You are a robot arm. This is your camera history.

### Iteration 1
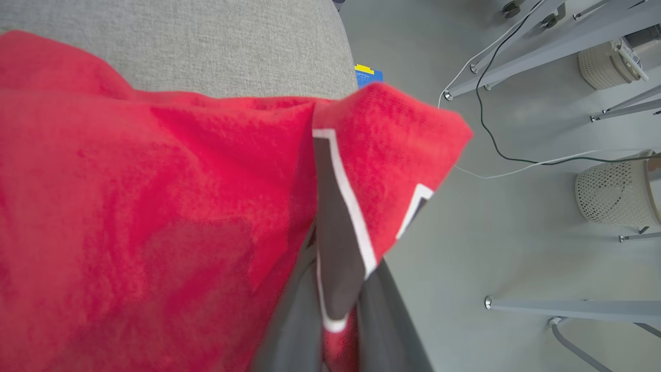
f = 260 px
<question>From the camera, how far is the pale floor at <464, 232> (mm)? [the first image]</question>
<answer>905mm.</answer>
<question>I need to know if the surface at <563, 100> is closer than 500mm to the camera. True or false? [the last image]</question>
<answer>False.</answer>

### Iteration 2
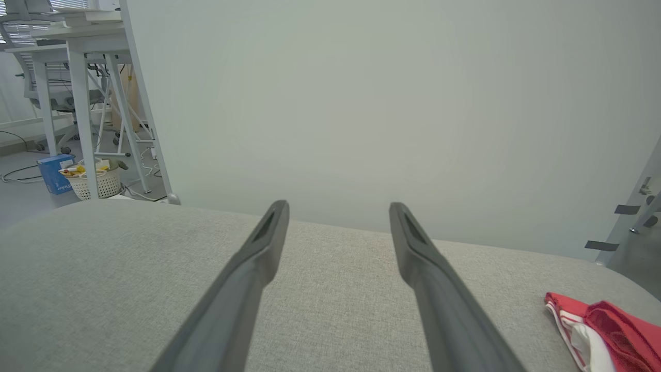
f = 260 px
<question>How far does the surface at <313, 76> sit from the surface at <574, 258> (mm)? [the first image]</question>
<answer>1500mm.</answer>
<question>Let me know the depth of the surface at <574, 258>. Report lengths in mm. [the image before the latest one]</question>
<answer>1107mm.</answer>
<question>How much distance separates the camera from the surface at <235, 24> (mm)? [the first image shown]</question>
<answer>190mm.</answer>
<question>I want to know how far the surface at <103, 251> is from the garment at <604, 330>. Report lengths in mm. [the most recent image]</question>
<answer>611mm.</answer>
